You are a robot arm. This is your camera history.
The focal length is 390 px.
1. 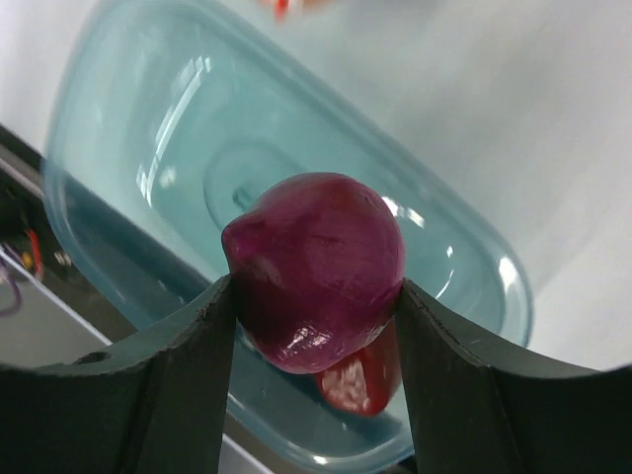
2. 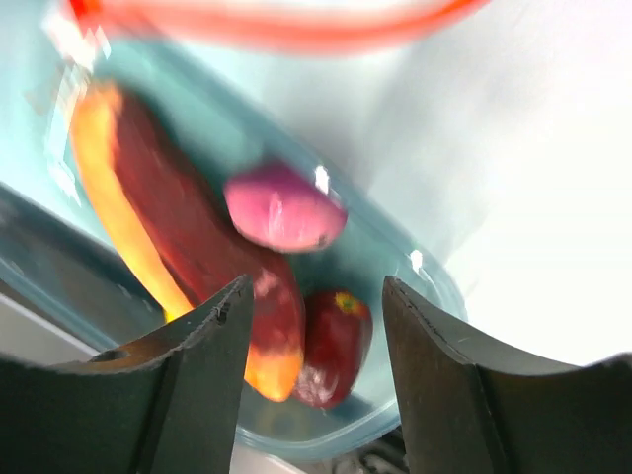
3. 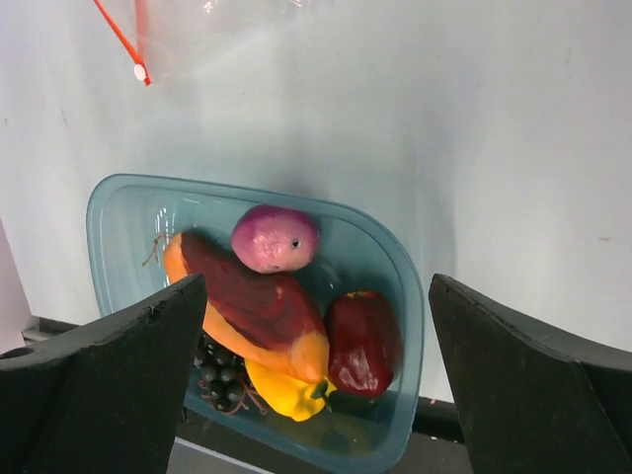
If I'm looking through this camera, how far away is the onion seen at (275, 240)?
315mm

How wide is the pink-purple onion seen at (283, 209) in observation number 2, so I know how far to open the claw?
68mm

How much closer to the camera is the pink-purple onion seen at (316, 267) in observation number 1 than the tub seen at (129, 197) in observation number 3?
276mm

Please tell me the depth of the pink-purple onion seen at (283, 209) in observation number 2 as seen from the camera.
215mm

